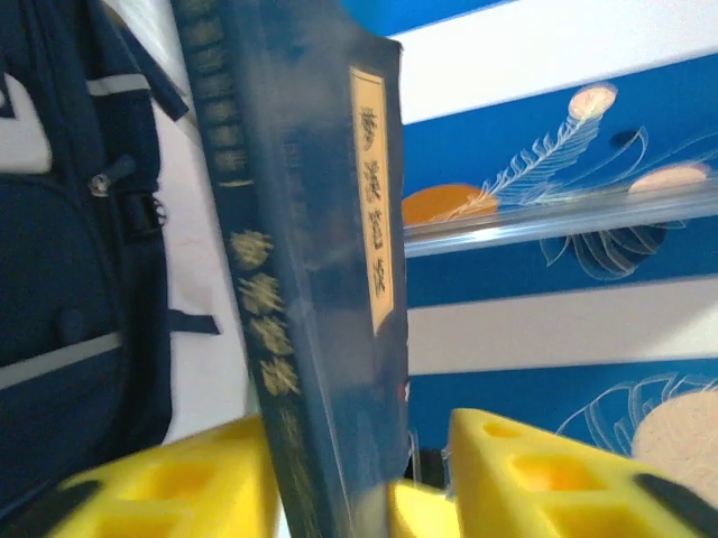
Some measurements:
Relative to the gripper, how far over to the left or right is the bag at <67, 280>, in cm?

Close to 17.6 cm left.

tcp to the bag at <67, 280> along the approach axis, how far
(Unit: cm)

About 16.1 cm, forward only.

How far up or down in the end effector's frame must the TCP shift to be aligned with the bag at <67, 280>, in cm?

You'd move 4.7 cm down.

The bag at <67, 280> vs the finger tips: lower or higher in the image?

In the image, the bag at <67, 280> appears higher than the finger tips.

